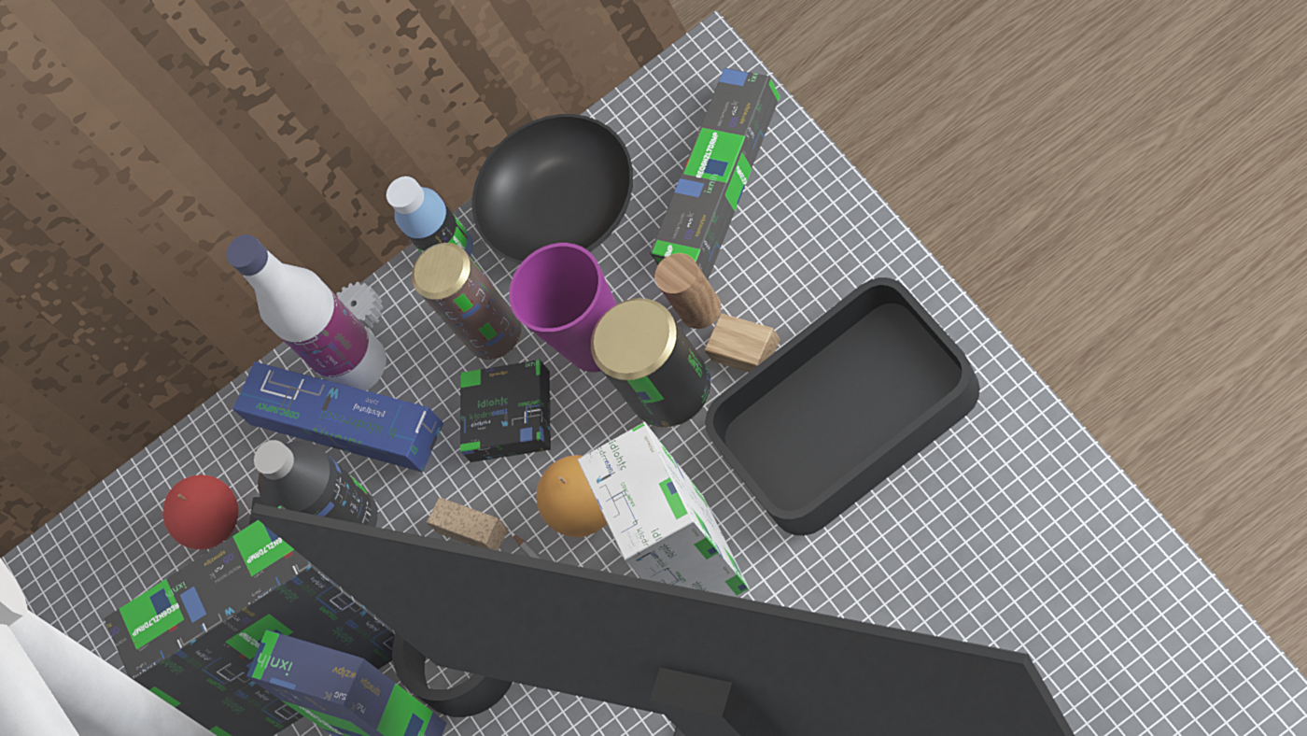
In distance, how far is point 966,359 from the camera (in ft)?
6.88

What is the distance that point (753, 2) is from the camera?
10.756ft

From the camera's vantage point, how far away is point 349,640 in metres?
2.13

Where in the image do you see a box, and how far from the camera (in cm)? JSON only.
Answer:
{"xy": [339, 690], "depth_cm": 199.4}

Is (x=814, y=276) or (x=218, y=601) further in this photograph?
(x=814, y=276)

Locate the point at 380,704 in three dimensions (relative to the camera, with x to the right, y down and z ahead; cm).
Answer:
(-21.7, 26.7, 204.0)

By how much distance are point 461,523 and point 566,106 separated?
2.437 ft

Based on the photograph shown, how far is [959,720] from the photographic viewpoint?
66.96 inches

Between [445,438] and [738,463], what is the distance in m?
0.29

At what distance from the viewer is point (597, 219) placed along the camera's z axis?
7.565ft

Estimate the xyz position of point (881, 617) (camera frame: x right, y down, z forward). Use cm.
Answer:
(18.4, 20.1, 207.0)

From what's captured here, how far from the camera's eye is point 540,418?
2.21m

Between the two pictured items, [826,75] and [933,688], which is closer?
[933,688]

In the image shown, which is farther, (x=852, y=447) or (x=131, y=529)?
(x=131, y=529)

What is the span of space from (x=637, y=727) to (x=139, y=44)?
31.75 inches

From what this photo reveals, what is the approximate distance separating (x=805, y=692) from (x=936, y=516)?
0.38 m

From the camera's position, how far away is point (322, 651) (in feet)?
6.60

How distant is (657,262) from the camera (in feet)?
7.38
